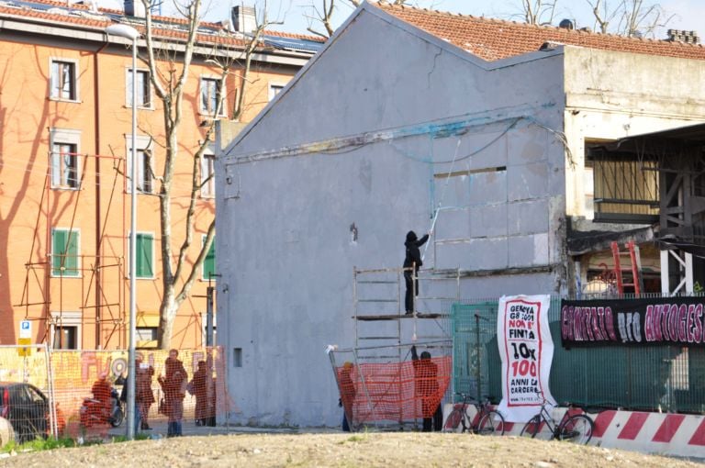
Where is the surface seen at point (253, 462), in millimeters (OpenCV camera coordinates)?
(-1145, 2647, 15250)

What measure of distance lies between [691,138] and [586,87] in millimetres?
2311

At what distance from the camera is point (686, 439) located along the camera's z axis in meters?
19.7

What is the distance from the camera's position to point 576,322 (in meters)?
22.1

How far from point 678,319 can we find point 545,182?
21.7 feet

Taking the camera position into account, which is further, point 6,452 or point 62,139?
point 62,139

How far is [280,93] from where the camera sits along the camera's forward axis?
109 ft

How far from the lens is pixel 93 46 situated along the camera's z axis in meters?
50.4

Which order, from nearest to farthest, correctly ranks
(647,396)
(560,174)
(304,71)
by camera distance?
(647,396) < (560,174) < (304,71)

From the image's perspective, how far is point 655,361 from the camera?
20.8 metres

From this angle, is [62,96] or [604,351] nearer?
[604,351]

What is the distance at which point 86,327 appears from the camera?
4934 centimetres

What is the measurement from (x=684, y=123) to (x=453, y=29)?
6277mm

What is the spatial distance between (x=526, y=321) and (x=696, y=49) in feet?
50.2

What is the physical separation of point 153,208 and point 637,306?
1301 inches

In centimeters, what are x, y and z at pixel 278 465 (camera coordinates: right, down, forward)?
(-84, 263, 1490)

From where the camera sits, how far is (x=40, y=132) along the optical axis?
161ft

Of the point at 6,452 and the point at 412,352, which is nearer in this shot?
the point at 6,452

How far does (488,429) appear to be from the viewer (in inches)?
920

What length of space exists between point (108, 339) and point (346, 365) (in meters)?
23.4

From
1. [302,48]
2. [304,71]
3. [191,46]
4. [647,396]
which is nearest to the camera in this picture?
[647,396]

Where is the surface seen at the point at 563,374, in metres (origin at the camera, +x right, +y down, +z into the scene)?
(3.60, 2.41, 22.44)

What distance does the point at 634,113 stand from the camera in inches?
1069
